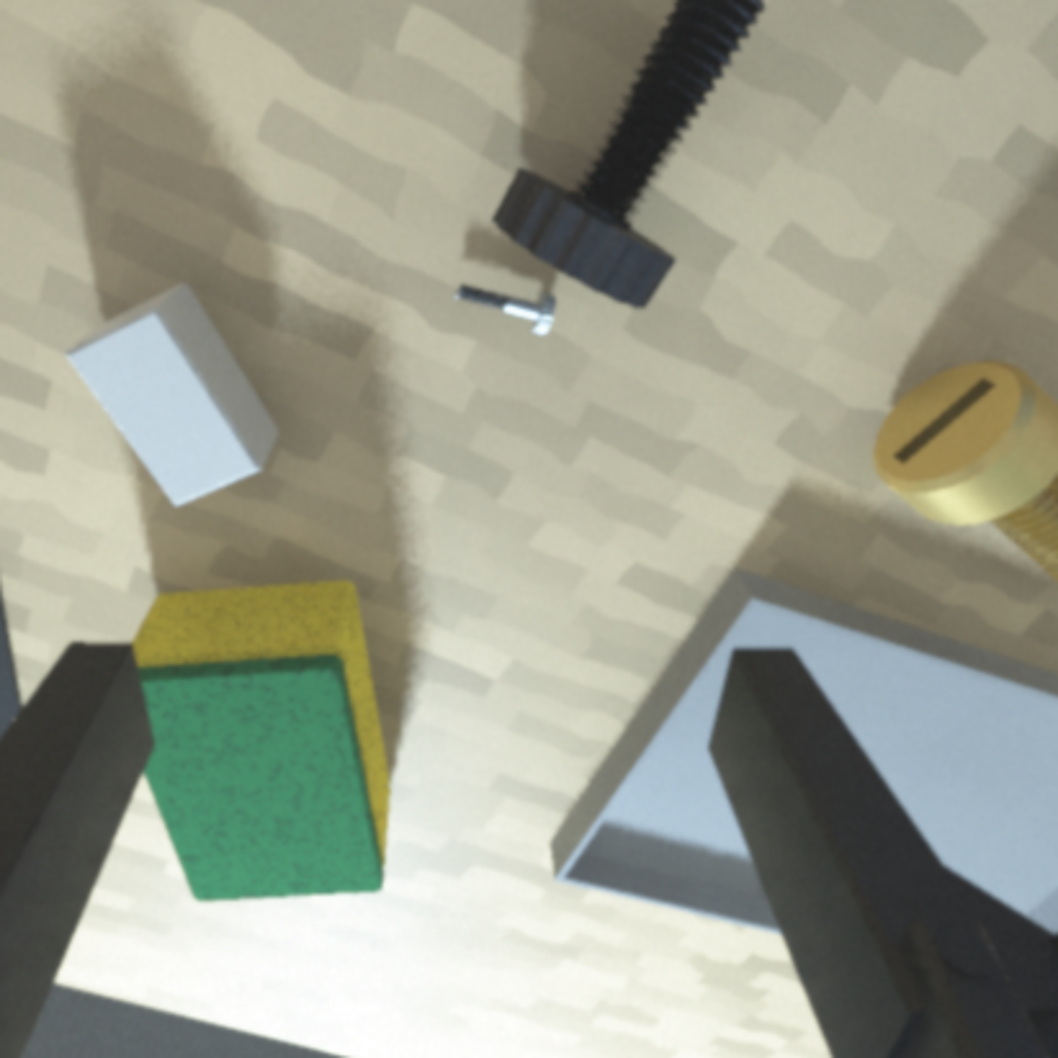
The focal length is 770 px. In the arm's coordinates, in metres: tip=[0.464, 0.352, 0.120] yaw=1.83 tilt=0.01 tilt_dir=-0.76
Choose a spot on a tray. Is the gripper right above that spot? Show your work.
Tray: at (938, 742)
Spot straight below the gripper: (438, 413)
Error right in the image ≈ 0.169 m
Error up in the image ≈ -0.117 m
Image right, in the arm's axes = (cos(yaw), sin(yaw)) = (cos(1.83), sin(1.83)) = (-0.256, 0.967)
Image up, in the arm's axes = (-sin(yaw), cos(yaw)) = (-0.967, -0.256)
Move = error right * image right + error up * image up = 0.169 * (-0.256, 0.967) + (-0.117) * (-0.967, -0.256) = (0.070, 0.193) m
New position = tip + move = (0.464, 0.352) + (0.070, 0.193) = (0.534, 0.545) m
Distance to move = sqrt(0.070^2 + 0.193^2) = 0.205 m
Lined up (within 0.02 m)? 0.205 >= 0.02, so no
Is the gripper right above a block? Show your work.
Block: at (176, 395)
Spot straight below the gripper: (438, 413)
Error right in the image ≈ -0.060 m
Error up in the image ≈ 0.014 m
Image right, in the arm's axes = (cos(yaw), sin(yaw)) = (cos(1.83), sin(1.83)) = (-0.256, 0.967)
Image up, in the arm's axes = (-sin(yaw), cos(yaw)) = (-0.967, -0.256)
Move = error right * image right + error up * image up = -0.060 * (-0.256, 0.967) + 0.014 * (-0.967, -0.256) = (0.002, -0.062) m
New position = tip + move = (0.464, 0.352) + (0.002, -0.062) = (0.466, 0.290) m
Distance to move = sqrt(0.002^2 + (-0.062)^2) = 0.062 m
Lined up (within 0.02 m)? 0.062 >= 0.02, so no
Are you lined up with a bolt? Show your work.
Bolt: at (513, 305)
Spot straight below the gripper: (438, 413)
Error right in the image ≈ 0.018 m
Error up in the image ≈ 0.032 m
Image right, in the arm's axes = (cos(yaw), sin(yaw)) = (cos(1.83), sin(1.83)) = (-0.256, 0.967)
Image up, in the arm's axes = (-sin(yaw), cos(yaw)) = (-0.967, -0.256)
Move = error right * image right + error up * image up = 0.018 * (-0.256, 0.967) + 0.032 * (-0.967, -0.256) = (-0.036, 0.009) m
New position = tip + move = (0.464, 0.352) + (-0.036, 0.009) = (0.428, 0.361) m
Distance to move = sqrt((-0.036)^2 + 0.009^2) = 0.037 m
Lined up (within 0.02 m)? 0.037 >= 0.02, so no
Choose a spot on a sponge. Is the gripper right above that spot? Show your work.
Sponge: at (266, 740)
Spot straight below the gripper: (438, 413)
Error right in the image ≈ -0.046 m
Error up in the image ≈ -0.080 m
Image right, in the arm's axes = (cos(yaw), sin(yaw)) = (cos(1.83), sin(1.83)) = (-0.256, 0.967)
Image up, in the arm's axes = (-sin(yaw), cos(yaw)) = (-0.967, -0.256)
Move = error right * image right + error up * image up = -0.046 * (-0.256, 0.967) + (-0.080) * (-0.967, -0.256) = (0.089, -0.024) m
New position = tip + move = (0.464, 0.352) + (0.089, -0.024) = (0.553, 0.328) m
Distance to move = sqrt(0.089^2 + (-0.024)^2) = 0.092 m
Lined up (within 0.02 m)? 0.092 >= 0.02, so no
